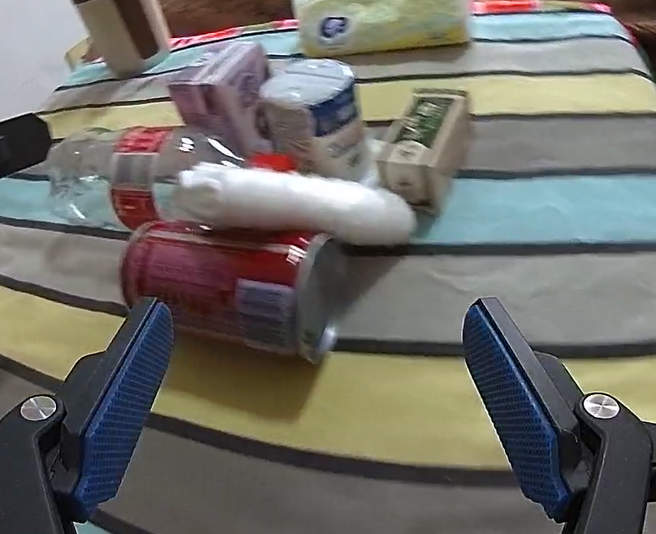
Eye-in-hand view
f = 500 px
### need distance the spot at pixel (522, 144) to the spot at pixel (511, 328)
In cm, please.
Close to 18.7 cm.

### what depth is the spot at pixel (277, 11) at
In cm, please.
It's 55.8 cm away.

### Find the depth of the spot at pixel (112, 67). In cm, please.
Its depth is about 45.6 cm.

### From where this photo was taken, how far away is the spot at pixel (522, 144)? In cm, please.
It's 25.9 cm away.

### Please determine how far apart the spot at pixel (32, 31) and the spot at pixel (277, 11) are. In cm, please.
101.1 cm

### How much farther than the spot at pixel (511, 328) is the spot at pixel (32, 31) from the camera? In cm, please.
Around 101.3 cm deeper.

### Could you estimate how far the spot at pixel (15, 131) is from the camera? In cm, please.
Roughly 14.3 cm from the viewpoint.

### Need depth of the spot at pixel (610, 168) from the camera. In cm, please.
Close to 23.2 cm.

